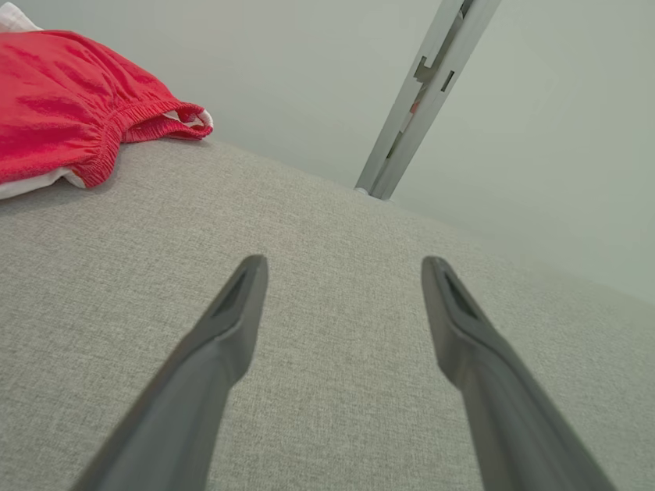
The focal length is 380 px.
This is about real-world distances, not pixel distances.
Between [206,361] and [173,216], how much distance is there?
23.3cm

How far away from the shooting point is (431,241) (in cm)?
40.6

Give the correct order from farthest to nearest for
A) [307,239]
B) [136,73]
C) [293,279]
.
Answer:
[136,73], [307,239], [293,279]

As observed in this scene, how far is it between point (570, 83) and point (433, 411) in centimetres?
66.6

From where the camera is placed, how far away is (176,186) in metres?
0.312

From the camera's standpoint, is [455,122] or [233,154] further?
[455,122]

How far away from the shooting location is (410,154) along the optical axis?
2.372 feet

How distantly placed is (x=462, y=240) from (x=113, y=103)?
14.74 inches

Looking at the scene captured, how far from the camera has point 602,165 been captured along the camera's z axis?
728mm

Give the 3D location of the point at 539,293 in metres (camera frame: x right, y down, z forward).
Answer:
(0.230, 0.051, 0.405)

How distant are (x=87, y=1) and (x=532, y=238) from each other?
0.939m

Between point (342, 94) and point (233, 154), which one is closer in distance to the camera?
point (233, 154)

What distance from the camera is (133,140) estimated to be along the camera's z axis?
13.51 inches

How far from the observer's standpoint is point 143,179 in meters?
0.303

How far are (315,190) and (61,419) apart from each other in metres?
0.298

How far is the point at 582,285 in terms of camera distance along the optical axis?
48.7cm

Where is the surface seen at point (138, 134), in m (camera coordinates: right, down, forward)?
(-0.173, -0.102, 0.349)

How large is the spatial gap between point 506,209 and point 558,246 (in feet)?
0.570

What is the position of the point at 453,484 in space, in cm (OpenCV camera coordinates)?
(6.8, 12.9, 20.0)

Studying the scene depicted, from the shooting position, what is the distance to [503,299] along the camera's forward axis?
0.359 meters

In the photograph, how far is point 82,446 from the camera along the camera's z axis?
157 mm

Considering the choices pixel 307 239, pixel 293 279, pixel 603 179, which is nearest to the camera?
pixel 293 279

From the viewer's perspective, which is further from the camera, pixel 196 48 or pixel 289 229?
pixel 196 48
